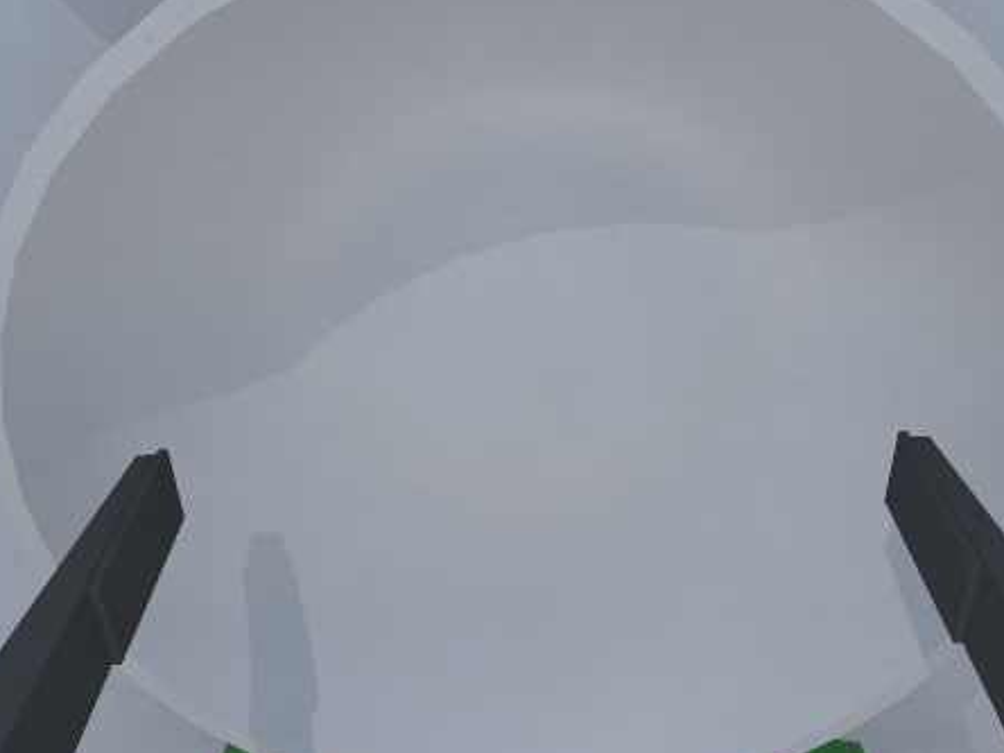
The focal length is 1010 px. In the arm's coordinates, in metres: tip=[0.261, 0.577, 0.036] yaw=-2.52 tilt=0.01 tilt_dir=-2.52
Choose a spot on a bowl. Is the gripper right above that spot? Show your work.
Bowl: at (537, 338)
Spot straight below the gripper: (529, 371)
Offset right in the image ≈ 0.002 m
Offset up in the image ≈ 0.006 m
Image right, in the arm's axes = (cos(yaw), sin(yaw)) = (cos(-2.52), sin(-2.52)) = (-0.813, -0.582)
Image up, in the arm's axes = (-sin(yaw), cos(yaw)) = (0.582, -0.813)
Move = offset right · image right + offset up · image up = 0.002 · (-0.813, -0.582) + 0.006 · (0.582, -0.813) = (0.002, -0.006) m
Target = tip + move = (0.261, 0.577) + (0.002, -0.006) = (0.263, 0.571) m
Length of the move = √(0.002² + (-0.006)²) = 0.006 m
Lined up (within 0.02 m)? 0.006 < 0.02, so yes
